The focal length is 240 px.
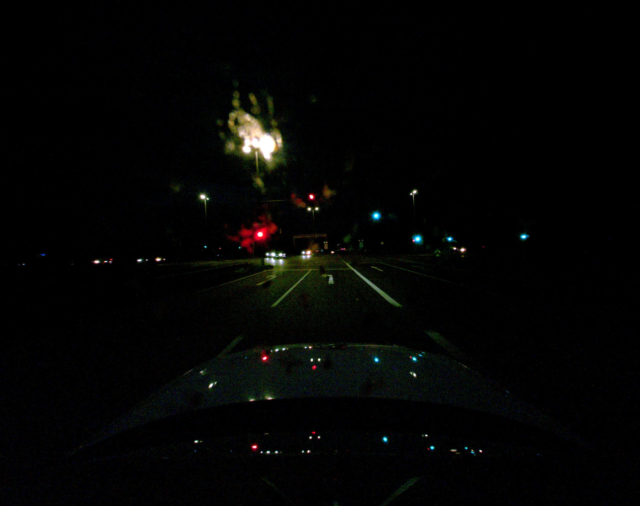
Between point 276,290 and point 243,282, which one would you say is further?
point 243,282

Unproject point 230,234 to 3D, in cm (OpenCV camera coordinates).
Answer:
(-2605, -466, 6634)

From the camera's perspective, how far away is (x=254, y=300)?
7.66m

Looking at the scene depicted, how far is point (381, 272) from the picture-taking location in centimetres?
1592

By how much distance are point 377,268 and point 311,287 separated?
31.6 feet

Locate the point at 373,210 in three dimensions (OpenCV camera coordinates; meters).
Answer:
(6.03, -5.01, 29.69)

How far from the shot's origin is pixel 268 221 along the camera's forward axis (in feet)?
74.5

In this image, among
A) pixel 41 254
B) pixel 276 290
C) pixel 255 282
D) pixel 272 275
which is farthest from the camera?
pixel 41 254

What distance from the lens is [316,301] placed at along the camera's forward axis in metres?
7.31

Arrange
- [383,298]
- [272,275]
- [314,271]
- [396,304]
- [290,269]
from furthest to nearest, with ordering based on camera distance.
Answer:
[290,269] → [314,271] → [272,275] → [383,298] → [396,304]

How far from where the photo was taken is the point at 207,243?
140 feet

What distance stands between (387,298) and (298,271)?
11.1 metres

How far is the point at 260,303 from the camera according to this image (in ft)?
23.6

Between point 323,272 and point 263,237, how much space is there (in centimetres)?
842

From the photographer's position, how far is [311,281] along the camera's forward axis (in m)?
12.5

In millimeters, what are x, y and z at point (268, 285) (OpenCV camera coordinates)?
(-2648, 1552, 11240)

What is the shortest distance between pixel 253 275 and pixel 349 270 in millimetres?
6891

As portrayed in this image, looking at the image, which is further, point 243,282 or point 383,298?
point 243,282

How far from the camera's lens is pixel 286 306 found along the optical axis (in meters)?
6.70

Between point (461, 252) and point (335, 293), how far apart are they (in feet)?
135

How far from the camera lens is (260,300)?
25.4 ft

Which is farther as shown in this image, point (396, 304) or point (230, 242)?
point (230, 242)

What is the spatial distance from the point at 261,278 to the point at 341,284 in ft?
18.9
